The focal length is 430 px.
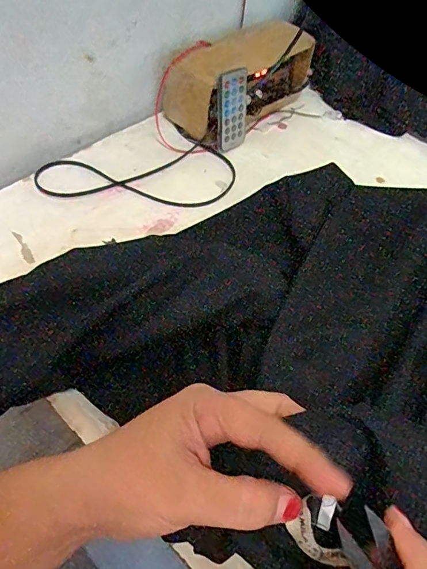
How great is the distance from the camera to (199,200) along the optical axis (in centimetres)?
45.8

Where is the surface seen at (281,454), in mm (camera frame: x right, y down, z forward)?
(31, 77, 194)

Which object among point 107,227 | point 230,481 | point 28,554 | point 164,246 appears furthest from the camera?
point 107,227

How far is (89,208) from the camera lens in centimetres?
43.1

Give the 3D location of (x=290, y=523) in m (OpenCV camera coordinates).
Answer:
(0.036, 0.111, 0.200)

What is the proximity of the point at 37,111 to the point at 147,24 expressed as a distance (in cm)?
14.9

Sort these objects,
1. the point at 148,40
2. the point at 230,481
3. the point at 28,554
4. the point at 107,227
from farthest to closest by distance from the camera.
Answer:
1. the point at 148,40
2. the point at 107,227
3. the point at 28,554
4. the point at 230,481

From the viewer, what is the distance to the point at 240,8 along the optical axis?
530 mm

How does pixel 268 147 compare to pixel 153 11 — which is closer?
pixel 153 11

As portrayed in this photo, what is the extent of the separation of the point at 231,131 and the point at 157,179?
104mm

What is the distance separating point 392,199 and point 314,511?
1.198 feet

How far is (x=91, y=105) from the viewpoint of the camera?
465 mm

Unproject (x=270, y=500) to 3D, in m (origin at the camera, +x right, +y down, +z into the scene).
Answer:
(0.025, 0.095, 0.189)

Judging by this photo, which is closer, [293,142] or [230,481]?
[230,481]

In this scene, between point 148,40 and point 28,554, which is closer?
point 28,554

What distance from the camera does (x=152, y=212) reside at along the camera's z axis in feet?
1.436

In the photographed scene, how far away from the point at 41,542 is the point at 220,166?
0.390 meters

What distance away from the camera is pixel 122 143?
19.27 inches

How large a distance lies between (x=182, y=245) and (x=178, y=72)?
0.216 metres

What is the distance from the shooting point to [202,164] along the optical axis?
47.9 centimetres

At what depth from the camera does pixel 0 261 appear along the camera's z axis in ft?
1.290

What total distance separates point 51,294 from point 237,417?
0.206 meters

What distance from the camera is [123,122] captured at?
51.6 centimetres
